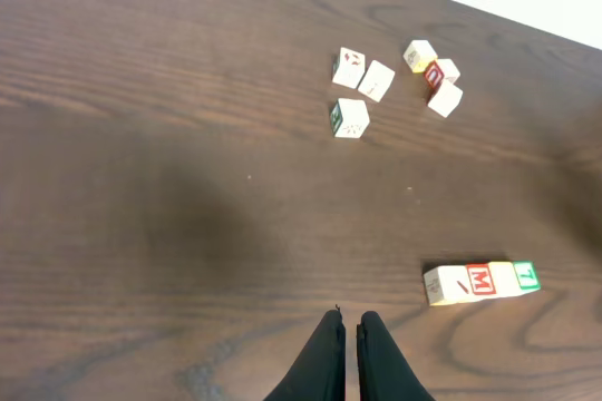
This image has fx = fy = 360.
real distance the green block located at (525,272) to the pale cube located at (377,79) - 26.5 centimetres.
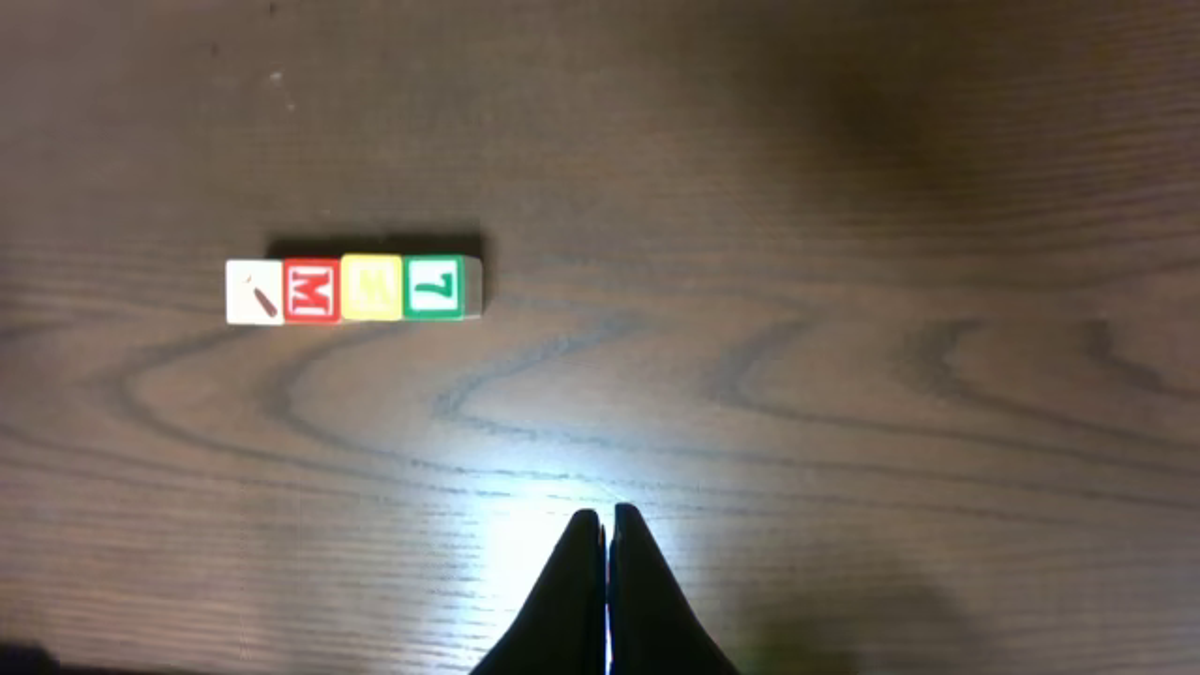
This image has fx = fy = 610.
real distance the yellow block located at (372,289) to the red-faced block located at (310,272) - 3.2 centimetres.
